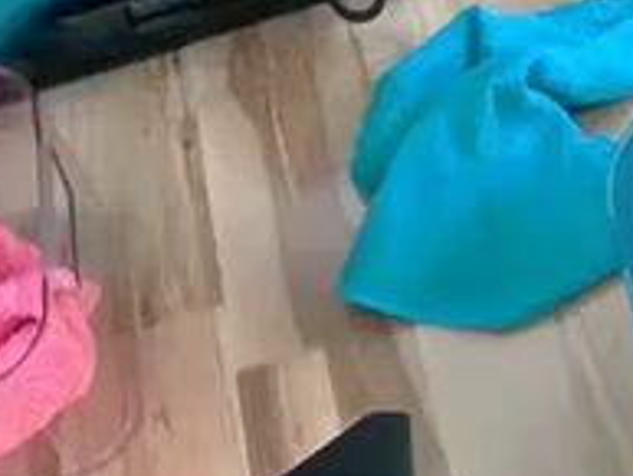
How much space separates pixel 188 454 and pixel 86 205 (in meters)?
0.17

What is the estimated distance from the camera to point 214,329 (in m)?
0.54

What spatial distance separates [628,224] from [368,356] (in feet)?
0.53

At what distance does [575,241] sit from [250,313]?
166 mm

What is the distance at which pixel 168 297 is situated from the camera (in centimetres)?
56.3

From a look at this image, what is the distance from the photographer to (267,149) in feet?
1.96

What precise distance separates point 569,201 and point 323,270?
0.13 m

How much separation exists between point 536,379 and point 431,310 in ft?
0.20

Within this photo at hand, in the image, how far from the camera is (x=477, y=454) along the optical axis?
18.37 inches

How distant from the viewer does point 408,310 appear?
1.657 ft

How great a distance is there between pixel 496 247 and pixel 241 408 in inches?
5.61

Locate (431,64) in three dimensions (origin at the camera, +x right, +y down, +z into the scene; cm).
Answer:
(6.1, -9.0, 55.3)

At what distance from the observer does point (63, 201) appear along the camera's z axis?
61.4cm

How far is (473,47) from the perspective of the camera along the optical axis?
21.60 inches

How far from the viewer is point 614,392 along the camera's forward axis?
1.513 ft

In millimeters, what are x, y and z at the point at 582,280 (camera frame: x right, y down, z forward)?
(123, 20, 481)

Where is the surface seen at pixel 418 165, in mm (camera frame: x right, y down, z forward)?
(50, -34, 510)

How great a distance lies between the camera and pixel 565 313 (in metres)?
0.49
